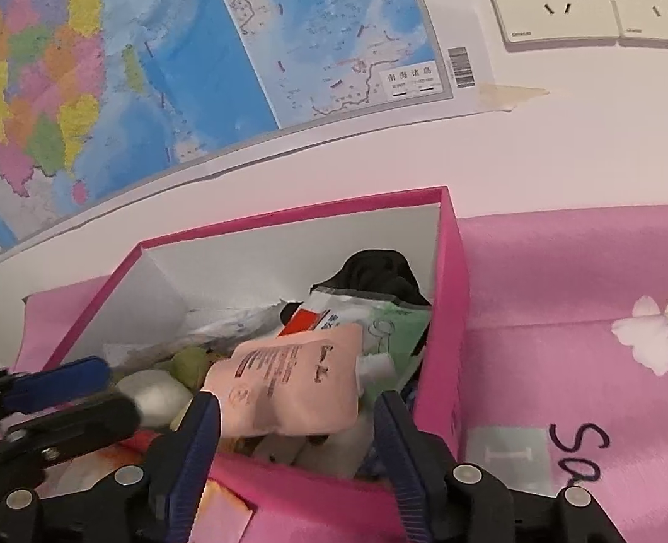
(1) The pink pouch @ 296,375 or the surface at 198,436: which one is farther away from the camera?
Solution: The pink pouch @ 296,375
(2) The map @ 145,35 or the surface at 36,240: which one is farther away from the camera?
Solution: The surface at 36,240
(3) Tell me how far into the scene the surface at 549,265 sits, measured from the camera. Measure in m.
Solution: 0.253 metres
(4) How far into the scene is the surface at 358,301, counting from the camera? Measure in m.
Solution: 0.236 metres
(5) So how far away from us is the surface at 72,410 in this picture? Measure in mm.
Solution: 109 millimetres
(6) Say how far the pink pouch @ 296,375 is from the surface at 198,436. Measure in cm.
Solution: 8.1 centimetres
